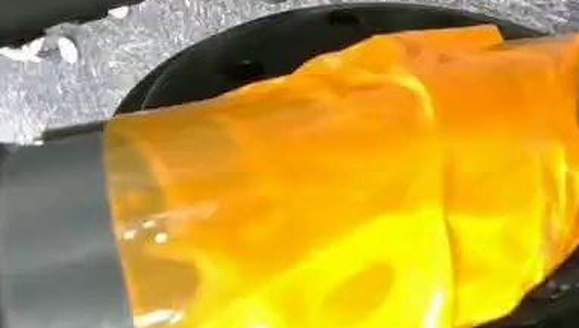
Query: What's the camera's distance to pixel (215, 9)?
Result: Roughly 36.7 inches.
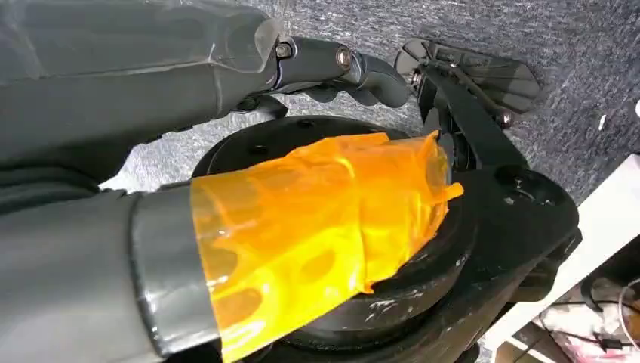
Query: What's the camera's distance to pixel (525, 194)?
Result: Roughly 9.8 inches.
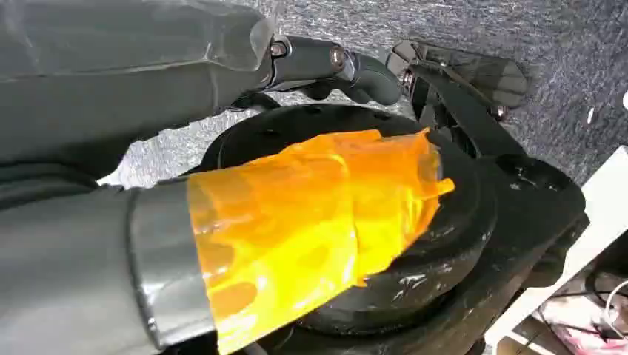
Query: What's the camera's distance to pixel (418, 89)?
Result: Roughly 19.5 inches.
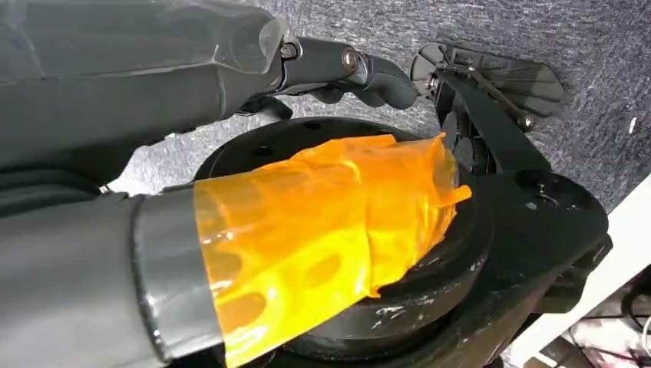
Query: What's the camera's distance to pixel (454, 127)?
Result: Roughly 14.2 inches.
